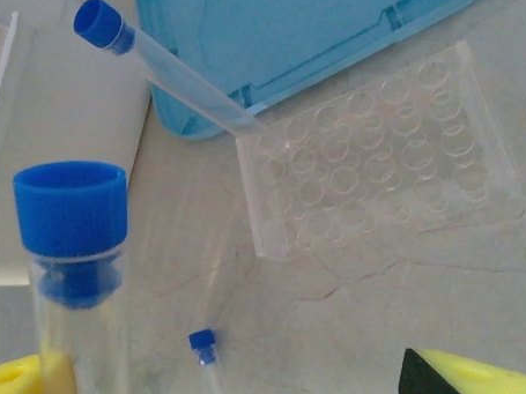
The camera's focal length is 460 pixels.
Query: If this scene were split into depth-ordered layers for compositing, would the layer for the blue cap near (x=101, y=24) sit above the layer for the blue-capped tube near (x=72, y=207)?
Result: no
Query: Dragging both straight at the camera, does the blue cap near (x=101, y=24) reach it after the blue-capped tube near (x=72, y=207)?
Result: yes
